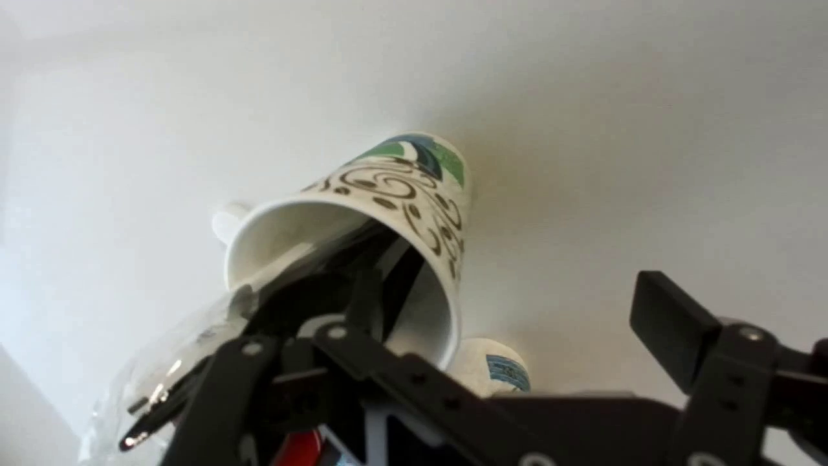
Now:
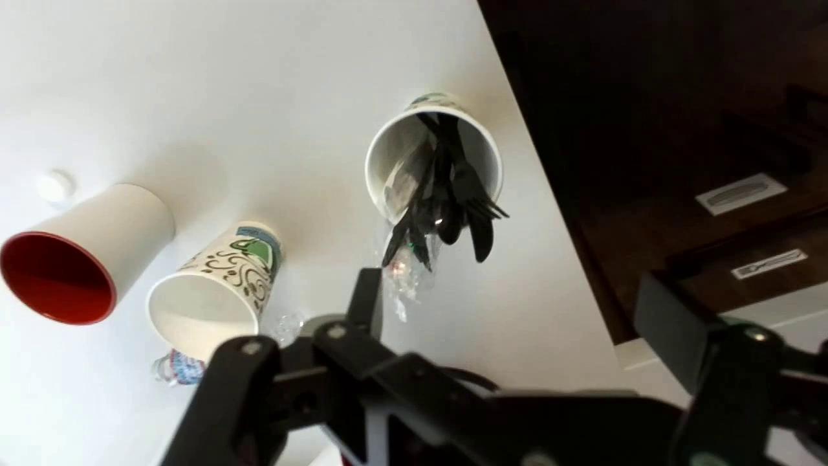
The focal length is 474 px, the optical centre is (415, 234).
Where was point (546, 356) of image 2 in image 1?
out of view
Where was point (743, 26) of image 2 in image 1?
out of view
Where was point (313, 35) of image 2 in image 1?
[776, 112]
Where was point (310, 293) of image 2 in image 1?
hidden
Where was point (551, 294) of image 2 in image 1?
out of view
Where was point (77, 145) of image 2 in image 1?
[283, 180]
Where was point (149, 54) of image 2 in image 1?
[452, 78]
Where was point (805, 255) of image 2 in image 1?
out of view
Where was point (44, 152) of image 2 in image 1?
[233, 175]
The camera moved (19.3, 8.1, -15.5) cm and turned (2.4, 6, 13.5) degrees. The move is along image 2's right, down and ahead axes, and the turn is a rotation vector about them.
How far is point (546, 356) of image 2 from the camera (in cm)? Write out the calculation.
In image 1: out of view, so can't triangulate
Depth by eye ≈ 50.3 cm
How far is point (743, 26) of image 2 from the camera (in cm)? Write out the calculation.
In image 1: out of view, so can't triangulate
Depth by eye ≈ 108.0 cm
